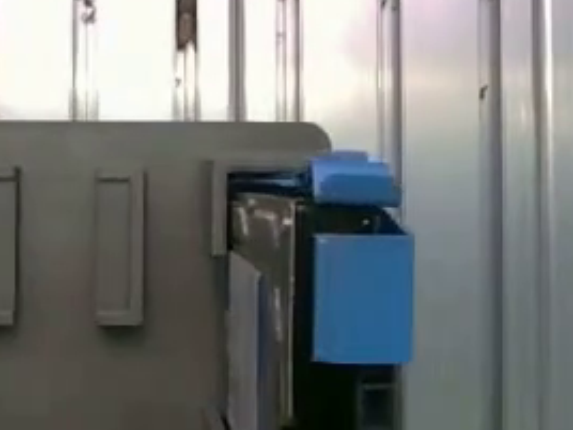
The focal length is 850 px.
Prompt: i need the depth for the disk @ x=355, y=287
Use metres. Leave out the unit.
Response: 0.175

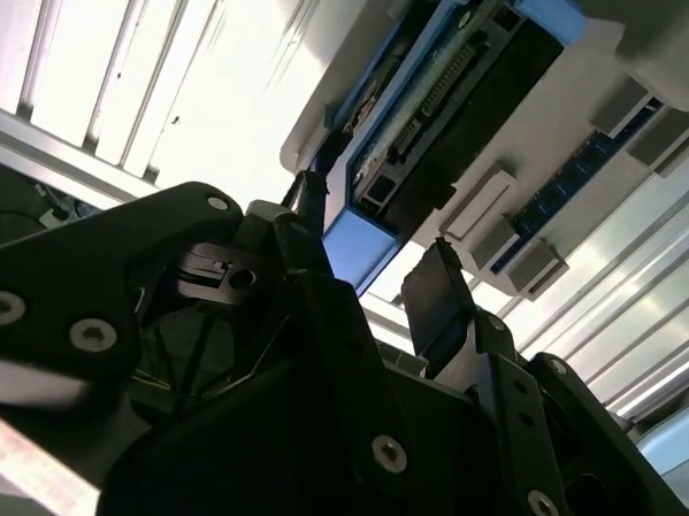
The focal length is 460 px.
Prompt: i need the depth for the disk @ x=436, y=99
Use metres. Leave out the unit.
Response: 0.125

